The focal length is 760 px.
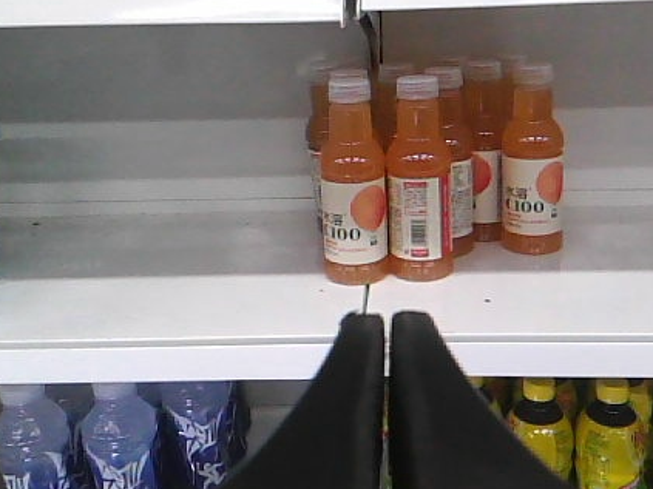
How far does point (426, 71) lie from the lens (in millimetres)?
755

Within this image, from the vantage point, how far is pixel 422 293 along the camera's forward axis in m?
0.72

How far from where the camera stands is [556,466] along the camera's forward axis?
29.15 inches

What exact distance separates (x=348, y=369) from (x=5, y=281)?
784 millimetres

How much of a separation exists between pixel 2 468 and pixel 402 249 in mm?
445

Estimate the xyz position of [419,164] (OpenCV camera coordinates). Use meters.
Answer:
(0.086, -0.074, 0.705)

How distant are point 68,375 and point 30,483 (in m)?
0.19

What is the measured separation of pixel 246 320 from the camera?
694 millimetres

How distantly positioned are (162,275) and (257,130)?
235mm

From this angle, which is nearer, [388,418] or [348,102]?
[388,418]

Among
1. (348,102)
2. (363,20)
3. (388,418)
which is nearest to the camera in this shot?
(388,418)

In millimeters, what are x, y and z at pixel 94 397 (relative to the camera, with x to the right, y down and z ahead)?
(-231, 152, 809)

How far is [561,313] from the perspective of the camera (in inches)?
26.17

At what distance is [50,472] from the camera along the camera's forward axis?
0.80m

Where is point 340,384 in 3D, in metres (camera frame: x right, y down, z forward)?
(0.002, 0.017, 0.094)

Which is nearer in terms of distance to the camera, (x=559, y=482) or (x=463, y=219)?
(x=559, y=482)

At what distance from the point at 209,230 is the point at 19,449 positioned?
0.29 metres

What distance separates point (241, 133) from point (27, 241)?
27.3 cm

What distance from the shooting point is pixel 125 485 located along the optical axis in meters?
0.80

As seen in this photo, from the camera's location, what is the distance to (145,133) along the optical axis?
3.135 ft

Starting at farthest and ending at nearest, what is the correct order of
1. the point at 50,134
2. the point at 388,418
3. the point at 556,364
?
the point at 50,134 → the point at 556,364 → the point at 388,418

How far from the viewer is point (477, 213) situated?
0.82 meters

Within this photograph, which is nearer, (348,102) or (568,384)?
(348,102)
